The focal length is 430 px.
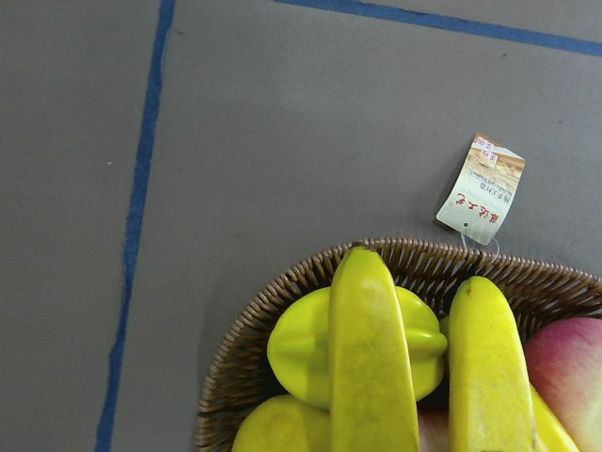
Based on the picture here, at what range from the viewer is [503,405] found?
207 millimetres

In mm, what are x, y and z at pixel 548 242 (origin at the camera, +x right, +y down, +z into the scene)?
(180, 13, 317)

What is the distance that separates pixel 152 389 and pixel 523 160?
0.304 meters

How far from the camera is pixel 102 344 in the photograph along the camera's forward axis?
0.284 m

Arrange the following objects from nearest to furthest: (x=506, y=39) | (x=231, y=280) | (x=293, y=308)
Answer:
(x=293, y=308) < (x=231, y=280) < (x=506, y=39)

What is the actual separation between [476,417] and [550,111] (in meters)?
0.233

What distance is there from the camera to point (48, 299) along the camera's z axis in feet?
0.926

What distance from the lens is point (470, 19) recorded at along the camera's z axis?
0.318 meters

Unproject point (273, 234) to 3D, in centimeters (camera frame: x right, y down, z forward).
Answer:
(-2.0, 0.6, 29.8)

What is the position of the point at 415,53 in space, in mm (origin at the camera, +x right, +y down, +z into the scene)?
(81, -123, 313)

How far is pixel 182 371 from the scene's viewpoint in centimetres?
28.8

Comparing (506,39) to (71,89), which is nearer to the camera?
(71,89)

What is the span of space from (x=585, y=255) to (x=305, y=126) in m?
0.226

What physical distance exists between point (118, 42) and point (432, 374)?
288 mm

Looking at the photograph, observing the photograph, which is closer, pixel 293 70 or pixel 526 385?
pixel 526 385

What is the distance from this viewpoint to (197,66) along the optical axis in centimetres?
29.7

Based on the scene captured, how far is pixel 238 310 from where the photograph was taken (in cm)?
29.3

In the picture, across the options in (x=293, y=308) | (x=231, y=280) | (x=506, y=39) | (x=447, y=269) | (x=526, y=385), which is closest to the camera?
(x=526, y=385)

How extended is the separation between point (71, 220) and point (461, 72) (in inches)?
11.40

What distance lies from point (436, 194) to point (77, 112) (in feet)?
0.825

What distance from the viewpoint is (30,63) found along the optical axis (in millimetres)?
287

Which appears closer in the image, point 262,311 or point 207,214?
point 262,311

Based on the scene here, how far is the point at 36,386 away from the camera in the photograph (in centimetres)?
27.9
